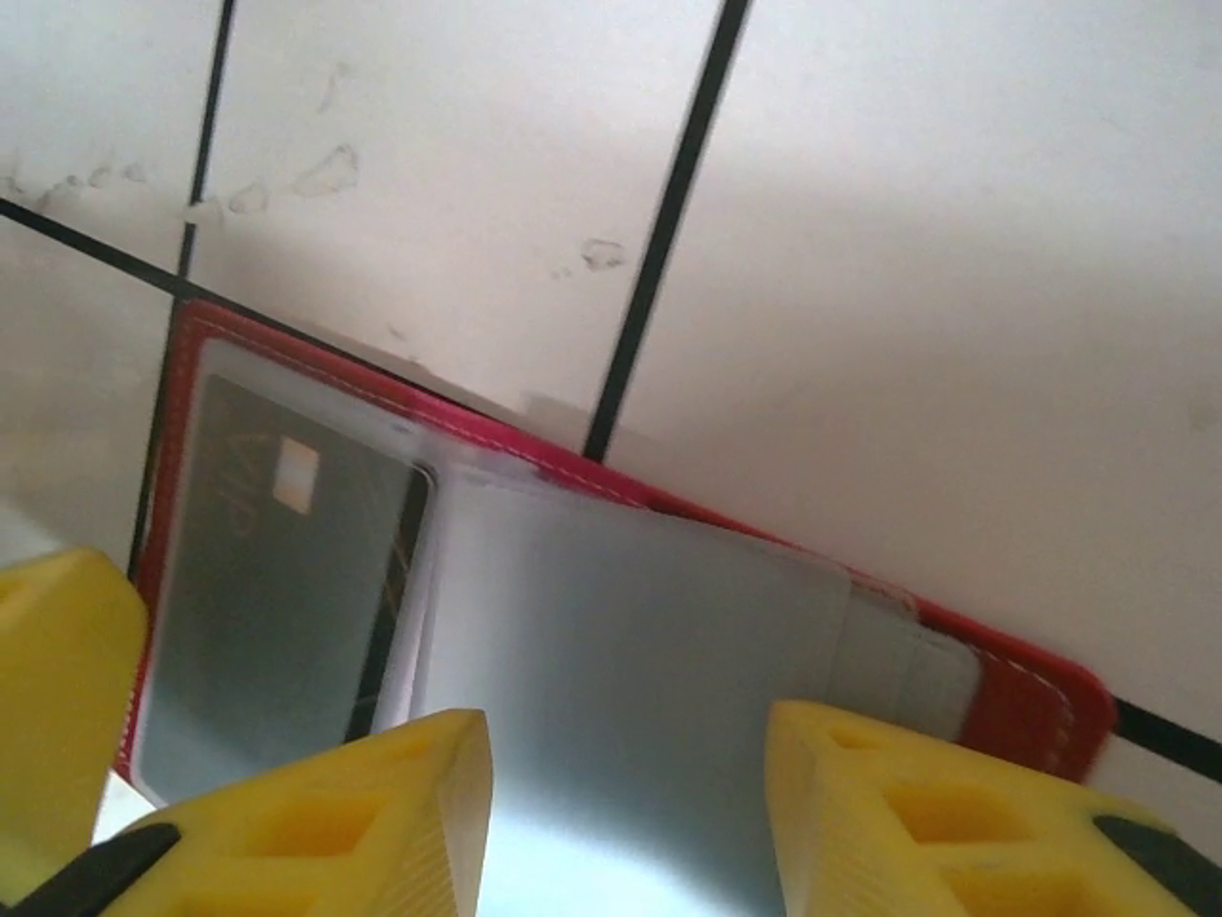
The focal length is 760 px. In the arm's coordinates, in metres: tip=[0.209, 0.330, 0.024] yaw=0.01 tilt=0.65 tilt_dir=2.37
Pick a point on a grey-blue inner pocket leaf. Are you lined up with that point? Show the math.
Grey-blue inner pocket leaf: pixel (632, 652)
Spot straight below the gripper: (656, 722)
Gap right in the picture: about -0.004 m
Gap up in the picture: about 0.009 m
Picture right, in the arm's axes = (cos(yaw), sin(yaw)) = (cos(0.01), sin(0.01)) = (1.000, 0.010)
Picture up, in the arm's axes = (-sin(yaw), cos(yaw)) = (-0.010, 1.000)
Move = gap right * picture right + gap up * picture up = -0.004 * (1.000, 0.010) + 0.009 * (-0.010, 1.000) = (-0.004, 0.009) m
New position = tip + move = (0.209, 0.330) + (-0.004, 0.009) = (0.205, 0.339) m
Distance to move = sqrt((-0.004)^2 + 0.009^2) = 0.010 m
Lined up (within 0.02 m)? 0.010 < 0.02, so yes
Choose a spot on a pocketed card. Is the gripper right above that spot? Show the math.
Pocketed card: pixel (285, 593)
Spot straight below the gripper: (656, 722)
Gap right in the picture: about -0.067 m
Gap up in the picture: about 0.013 m
Picture right, in the arm's axes = (cos(yaw), sin(yaw)) = (cos(0.01), sin(0.01)) = (1.000, 0.010)
Picture up, in the arm's axes = (-sin(yaw), cos(yaw)) = (-0.010, 1.000)
Move = gap right * picture right + gap up * picture up = -0.067 * (1.000, 0.010) + 0.013 * (-0.010, 1.000) = (-0.067, 0.012) m
New position = tip + move = (0.209, 0.330) + (-0.067, 0.012) = (0.142, 0.342) m
Distance to move = sqrt((-0.067)^2 + 0.012^2) = 0.068 m
Lined up (within 0.02 m)? 0.068 >= 0.02, so no
